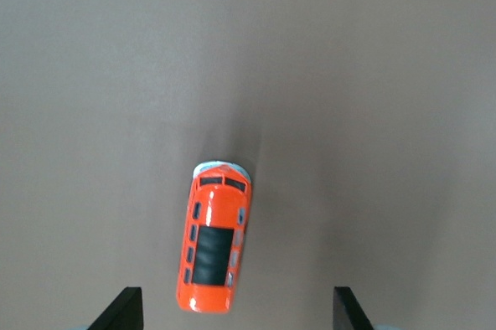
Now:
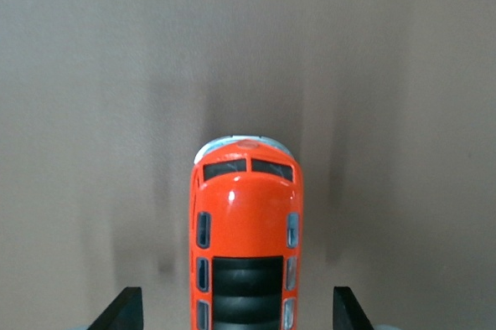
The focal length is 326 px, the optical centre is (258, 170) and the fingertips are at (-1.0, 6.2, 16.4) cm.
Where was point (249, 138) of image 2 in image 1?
[225, 164]
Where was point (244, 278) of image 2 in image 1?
[214, 237]
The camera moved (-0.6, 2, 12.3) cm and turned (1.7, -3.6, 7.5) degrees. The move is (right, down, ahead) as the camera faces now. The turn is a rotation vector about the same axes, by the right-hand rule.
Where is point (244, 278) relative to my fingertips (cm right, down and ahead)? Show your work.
In image 1: (214, 237)
Lens distortion: small
Corrected for the turn = (214, 237) rotated by (-1.7, 3.6, -7.5) degrees = (244, 251)
Disparity in y = 251 - 278 = -27 px
Pixels from centre = 251 - 170 = 81 px
Depth = (focal length * move down - pixels from centre * move ahead) / disparity = (326 * 2 - 81 * 12.3) / (-27) = (652 - 996.3) / (-27) = -344.3 / (-27) = 12.8 cm
Right of the camera = (x - centre x) * depth / focal length = (244 - 258) * 12.8 / 326 = -0.5 cm
Down from the camera = (y - centre y) * depth / focal length = (278 - 170) * 12.8 / 326 = 4.2 cm
Offset = (right, down, depth) - fingertips = (-0.5, 4.2, 12.8) - (-1.0, 6.2, 16.4) = (0.5, -2.0, -3.6) cm
Between the fingers? no
